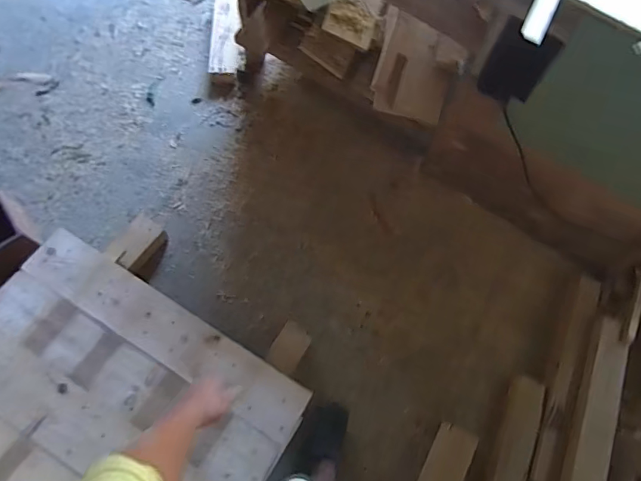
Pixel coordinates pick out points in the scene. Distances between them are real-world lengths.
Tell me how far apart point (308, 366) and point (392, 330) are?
26.9 cm

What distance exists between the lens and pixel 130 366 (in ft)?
4.21

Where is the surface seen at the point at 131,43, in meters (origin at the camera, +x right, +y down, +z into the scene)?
(-0.718, -0.764, 1.810)

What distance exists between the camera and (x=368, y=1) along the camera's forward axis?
4.530 ft

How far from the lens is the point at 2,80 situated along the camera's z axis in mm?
1758

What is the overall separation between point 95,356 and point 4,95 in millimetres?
1049

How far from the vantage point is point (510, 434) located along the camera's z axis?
1.34m

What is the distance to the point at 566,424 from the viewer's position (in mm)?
1293

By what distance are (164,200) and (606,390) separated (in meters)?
1.43

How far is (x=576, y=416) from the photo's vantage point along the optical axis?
1.29 meters

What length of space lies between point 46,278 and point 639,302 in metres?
1.68

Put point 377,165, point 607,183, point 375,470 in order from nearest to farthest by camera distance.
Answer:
1. point 607,183
2. point 375,470
3. point 377,165

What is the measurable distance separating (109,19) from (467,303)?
1723mm

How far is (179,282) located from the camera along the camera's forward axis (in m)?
1.48

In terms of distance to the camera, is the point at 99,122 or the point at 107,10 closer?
the point at 99,122

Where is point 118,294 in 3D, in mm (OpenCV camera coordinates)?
(-533, 136, 1338)

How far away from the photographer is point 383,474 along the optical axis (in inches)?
53.13

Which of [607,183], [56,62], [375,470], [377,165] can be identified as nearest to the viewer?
[607,183]

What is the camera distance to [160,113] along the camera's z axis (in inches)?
66.80

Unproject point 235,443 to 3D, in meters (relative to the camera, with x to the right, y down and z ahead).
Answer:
(-0.201, 0.491, 1.239)

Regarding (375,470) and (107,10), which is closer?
(375,470)

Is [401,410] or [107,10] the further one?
[107,10]

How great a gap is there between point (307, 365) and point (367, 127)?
2.673 feet
